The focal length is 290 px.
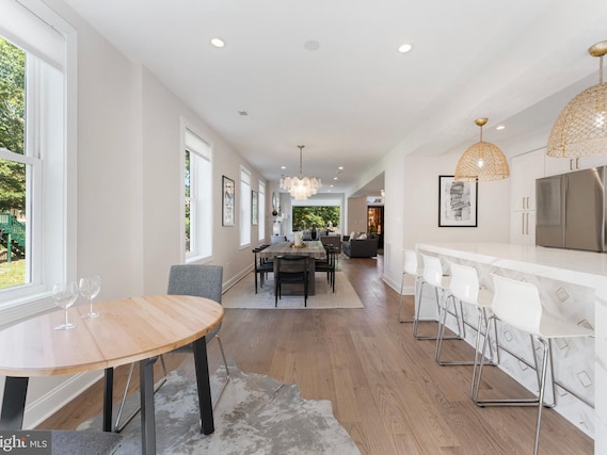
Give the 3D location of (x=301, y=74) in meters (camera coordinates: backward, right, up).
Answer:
(-2.74, -0.01, 1.47)

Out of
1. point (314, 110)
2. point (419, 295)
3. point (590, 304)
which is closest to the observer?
point (590, 304)

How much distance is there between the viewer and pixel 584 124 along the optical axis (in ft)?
5.26

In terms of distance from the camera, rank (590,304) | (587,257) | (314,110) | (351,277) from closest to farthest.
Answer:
1. (590,304)
2. (587,257)
3. (314,110)
4. (351,277)

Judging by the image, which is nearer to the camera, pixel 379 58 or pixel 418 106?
pixel 379 58

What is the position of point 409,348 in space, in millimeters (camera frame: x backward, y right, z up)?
(-2717, 1029, -1174)

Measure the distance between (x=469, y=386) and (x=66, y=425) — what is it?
105 inches

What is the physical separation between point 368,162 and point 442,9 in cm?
501

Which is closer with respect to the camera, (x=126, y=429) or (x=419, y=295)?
(x=126, y=429)

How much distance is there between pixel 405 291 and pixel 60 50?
4851mm

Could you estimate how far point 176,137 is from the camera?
341 centimetres

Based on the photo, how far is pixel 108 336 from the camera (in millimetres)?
1199

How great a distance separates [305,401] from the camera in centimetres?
194

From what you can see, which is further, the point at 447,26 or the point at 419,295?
the point at 419,295

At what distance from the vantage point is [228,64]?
2.63 m

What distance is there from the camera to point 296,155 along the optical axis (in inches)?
240

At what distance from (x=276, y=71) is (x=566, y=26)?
213cm

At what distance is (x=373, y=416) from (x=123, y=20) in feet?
10.6

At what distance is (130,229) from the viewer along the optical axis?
8.98 ft

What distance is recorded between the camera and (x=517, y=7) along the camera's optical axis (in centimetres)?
178

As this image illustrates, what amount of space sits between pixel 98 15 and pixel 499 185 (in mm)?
5562

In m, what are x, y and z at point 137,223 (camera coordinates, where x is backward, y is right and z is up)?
(-2.75, -1.53, 0.04)

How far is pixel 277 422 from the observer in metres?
1.76
